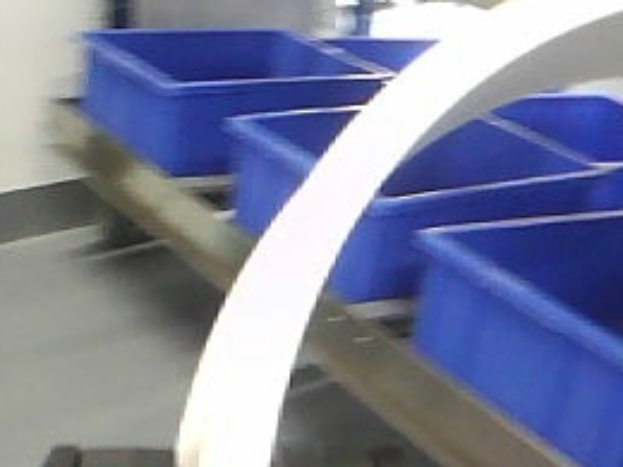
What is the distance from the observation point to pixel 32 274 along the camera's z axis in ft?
7.863

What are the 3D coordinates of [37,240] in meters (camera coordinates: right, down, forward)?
(-0.588, 0.015, 2.511)

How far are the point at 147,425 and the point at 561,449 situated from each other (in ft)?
3.147

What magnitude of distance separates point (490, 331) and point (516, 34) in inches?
44.34

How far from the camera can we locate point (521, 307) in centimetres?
118.6

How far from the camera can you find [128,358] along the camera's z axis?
7.037ft

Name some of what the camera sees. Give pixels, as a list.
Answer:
- white band (427, 118)

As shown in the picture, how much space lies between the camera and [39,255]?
8.076ft

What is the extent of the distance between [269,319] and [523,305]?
1088 millimetres

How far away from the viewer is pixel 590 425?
1.150 m

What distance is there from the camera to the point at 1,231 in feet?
8.149

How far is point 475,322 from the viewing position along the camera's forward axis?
4.143ft

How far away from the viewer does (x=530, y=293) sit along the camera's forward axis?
117.7 centimetres

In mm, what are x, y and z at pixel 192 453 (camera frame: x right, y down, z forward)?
(-11, 19, 106)
